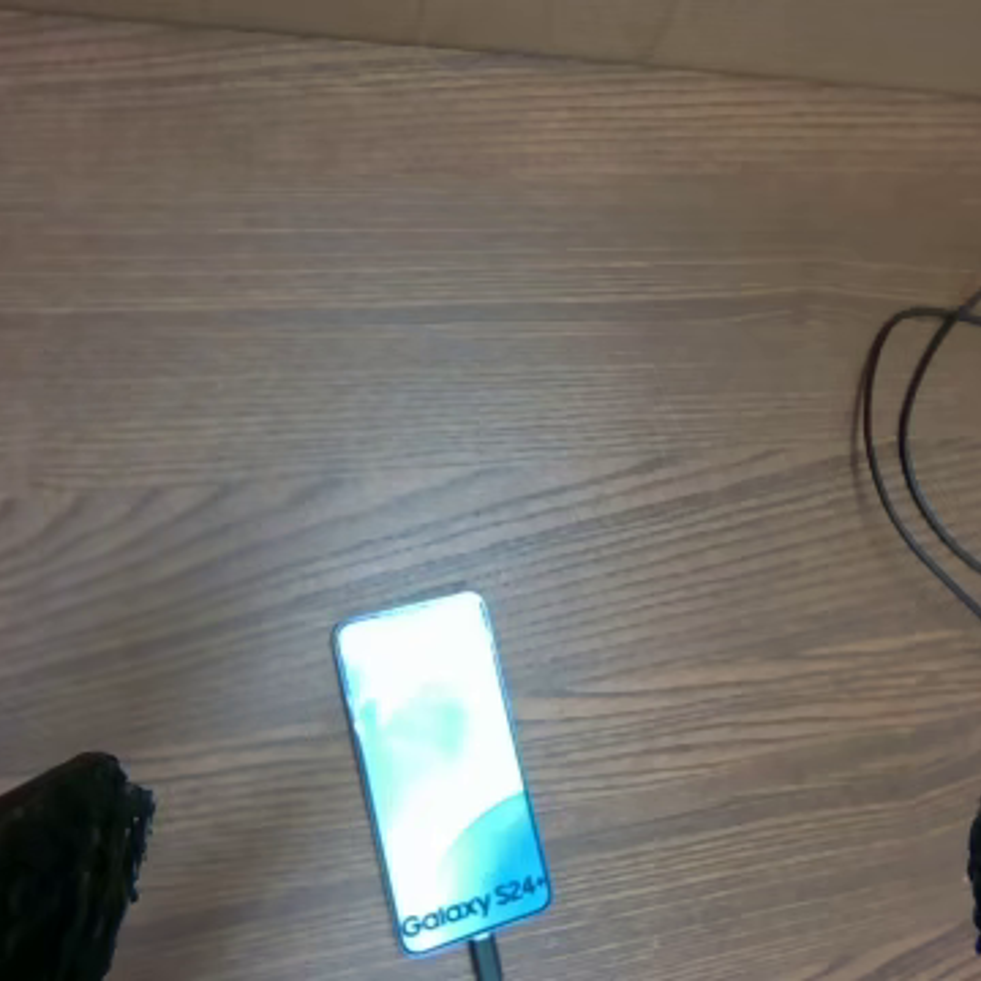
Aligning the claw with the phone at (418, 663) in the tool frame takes 7 cm left and 19 cm down.
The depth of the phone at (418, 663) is 43 cm.
